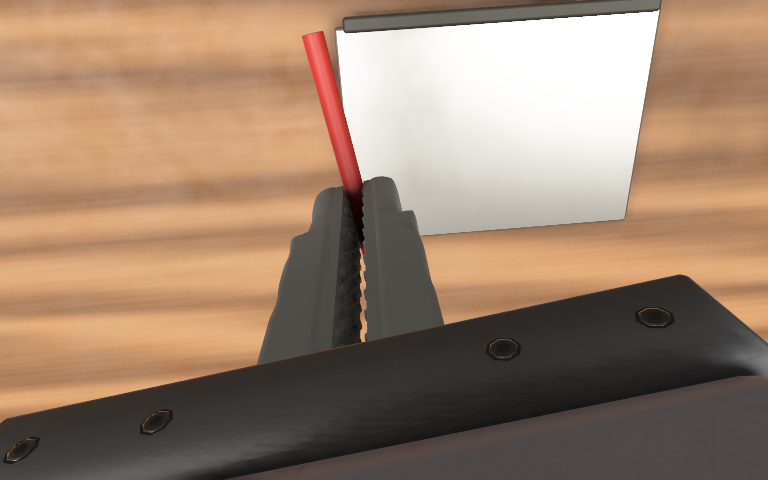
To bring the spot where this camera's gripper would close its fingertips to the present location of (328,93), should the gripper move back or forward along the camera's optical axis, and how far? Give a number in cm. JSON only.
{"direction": "back", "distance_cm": 2.6}

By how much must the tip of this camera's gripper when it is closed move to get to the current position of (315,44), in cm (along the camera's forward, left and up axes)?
(-3.3, 1.3, 5.0)

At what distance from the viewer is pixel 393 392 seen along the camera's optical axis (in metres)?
0.066

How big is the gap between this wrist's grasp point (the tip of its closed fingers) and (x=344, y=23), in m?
0.126

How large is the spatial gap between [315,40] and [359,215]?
6.0 centimetres

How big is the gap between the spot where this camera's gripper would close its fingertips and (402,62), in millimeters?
127

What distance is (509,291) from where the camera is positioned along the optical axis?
0.356 meters

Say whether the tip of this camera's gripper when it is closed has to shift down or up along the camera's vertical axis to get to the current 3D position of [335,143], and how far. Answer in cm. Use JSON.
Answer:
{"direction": "up", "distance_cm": 2.2}

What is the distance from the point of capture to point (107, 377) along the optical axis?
36.9 cm

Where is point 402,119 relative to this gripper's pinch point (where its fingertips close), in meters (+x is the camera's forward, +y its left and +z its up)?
(0.104, -0.019, 0.060)

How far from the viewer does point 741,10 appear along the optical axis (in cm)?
28.1

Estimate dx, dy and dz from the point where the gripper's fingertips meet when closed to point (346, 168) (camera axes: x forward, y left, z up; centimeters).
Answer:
(-1.5, 0.4, 1.4)

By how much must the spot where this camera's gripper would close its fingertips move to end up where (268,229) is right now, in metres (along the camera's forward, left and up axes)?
(0.139, 0.067, -0.004)

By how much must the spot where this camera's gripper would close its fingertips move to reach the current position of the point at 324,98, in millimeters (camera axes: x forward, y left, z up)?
(-25, 11, 35)

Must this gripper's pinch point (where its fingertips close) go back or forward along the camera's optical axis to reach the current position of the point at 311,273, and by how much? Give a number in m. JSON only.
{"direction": "back", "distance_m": 0.063}

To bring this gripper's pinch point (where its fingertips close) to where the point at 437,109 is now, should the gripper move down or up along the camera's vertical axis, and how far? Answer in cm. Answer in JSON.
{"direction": "up", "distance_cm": 6.5}

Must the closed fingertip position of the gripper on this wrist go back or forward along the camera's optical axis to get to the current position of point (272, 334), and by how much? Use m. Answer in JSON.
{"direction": "back", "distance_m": 0.082}

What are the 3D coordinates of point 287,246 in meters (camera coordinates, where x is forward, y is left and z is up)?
(0.330, 0.064, -0.004)
